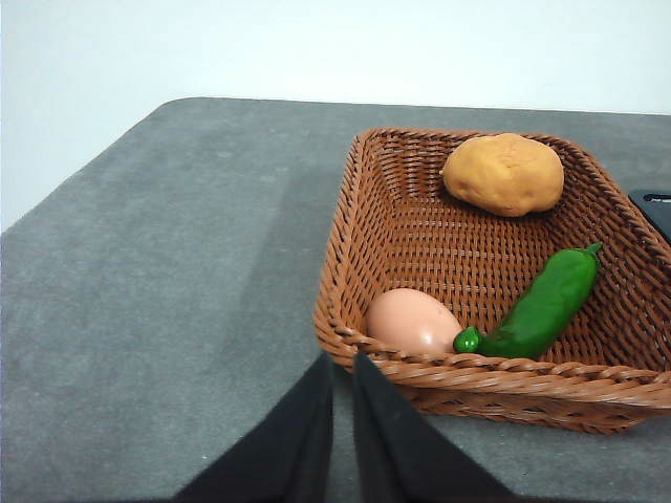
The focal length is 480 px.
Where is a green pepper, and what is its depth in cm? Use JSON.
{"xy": [540, 303], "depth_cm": 27.0}
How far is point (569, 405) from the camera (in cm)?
21.9
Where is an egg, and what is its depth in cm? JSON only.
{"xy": [413, 319], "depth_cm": 24.1}
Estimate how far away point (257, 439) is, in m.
0.08
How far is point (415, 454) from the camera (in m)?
0.08
